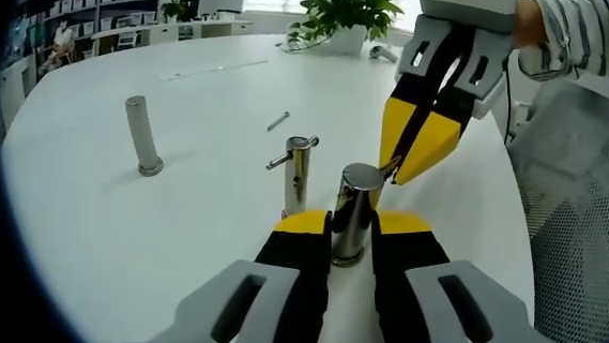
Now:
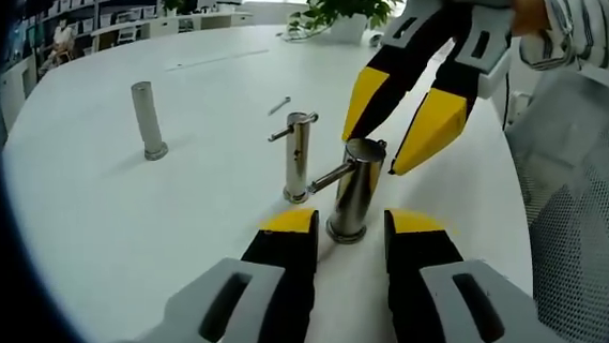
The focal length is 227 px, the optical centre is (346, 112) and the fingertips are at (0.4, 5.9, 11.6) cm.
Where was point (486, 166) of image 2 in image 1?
[488, 178]
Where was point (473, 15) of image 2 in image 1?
[475, 39]
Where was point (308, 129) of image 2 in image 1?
[308, 154]
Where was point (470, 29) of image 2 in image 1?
[471, 53]
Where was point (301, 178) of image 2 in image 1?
[300, 203]
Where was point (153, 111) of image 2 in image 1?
[147, 127]
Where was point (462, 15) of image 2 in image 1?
[468, 38]
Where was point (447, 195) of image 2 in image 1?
[448, 204]
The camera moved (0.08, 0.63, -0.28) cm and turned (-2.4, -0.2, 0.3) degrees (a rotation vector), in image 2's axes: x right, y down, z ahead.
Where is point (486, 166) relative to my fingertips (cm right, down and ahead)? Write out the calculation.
Same point in image 1: (488, 178)
Lens distortion: too large to triangulate
Depth ≈ 22.2 cm
Right of the camera ≈ 16.2 cm
Down from the camera ≈ 6.3 cm
Offset = (right, down, depth) − fingertips = (16.2, 6.3, 22.2) − (0.4, 5.9, 11.6) = (15.8, 0.4, 10.6) cm
Would the fingertips close on that exact spot? no
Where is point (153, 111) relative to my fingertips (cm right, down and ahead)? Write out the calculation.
Same point in image 1: (147, 127)
Lens distortion: too large to triangulate
Depth ≈ 13.7 cm
Right of the camera ≈ -16.1 cm
Down from the camera ≈ 0.0 cm
Offset = (right, down, depth) − fingertips = (-16.1, 0.0, 13.7) − (0.4, 5.9, 11.6) = (-16.5, -5.9, 2.1) cm
Would the fingertips close on that exact spot? no
